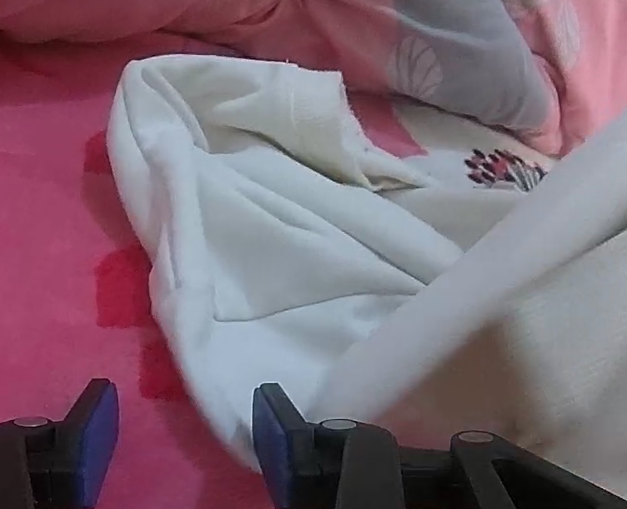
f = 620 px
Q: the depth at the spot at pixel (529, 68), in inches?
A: 16.6in
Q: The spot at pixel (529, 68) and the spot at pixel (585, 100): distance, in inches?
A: 3.1in
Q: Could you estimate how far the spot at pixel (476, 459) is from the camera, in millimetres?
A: 95mm
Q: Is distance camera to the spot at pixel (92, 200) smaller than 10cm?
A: No
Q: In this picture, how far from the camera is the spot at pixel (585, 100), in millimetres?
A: 465mm
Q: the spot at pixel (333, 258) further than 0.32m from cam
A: No
